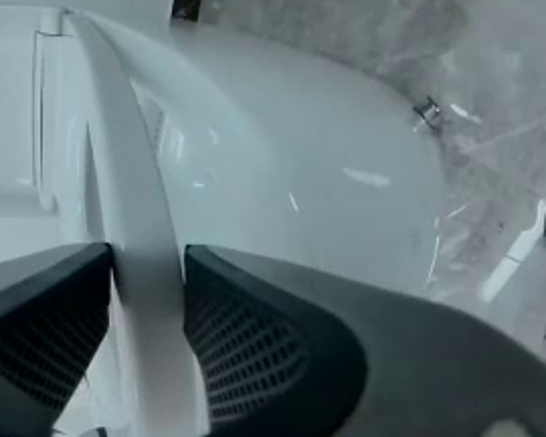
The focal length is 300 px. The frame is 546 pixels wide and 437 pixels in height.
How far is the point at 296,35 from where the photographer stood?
583 mm

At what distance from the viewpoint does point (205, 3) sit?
2.316 ft

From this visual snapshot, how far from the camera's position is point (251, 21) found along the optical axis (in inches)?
25.02

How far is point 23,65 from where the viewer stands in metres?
0.330

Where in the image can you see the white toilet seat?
(114, 132)

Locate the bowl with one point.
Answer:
(316,132)

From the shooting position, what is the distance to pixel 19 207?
0.441 meters

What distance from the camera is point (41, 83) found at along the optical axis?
1.163 feet

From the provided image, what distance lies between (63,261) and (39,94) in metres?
0.456

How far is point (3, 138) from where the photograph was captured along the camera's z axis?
1.255ft

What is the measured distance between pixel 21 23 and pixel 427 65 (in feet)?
2.110

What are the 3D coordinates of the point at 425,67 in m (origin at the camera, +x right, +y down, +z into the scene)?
(0.257, -0.212, 0.466)

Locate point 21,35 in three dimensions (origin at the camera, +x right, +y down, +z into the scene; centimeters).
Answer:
(-37.0, -25.9, 29.7)

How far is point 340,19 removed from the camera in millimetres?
514
